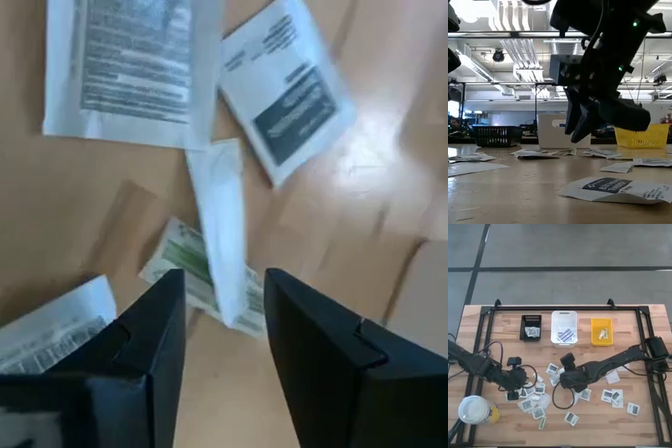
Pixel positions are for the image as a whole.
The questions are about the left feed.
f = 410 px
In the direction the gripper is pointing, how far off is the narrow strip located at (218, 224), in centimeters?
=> Something like 3.1 cm.
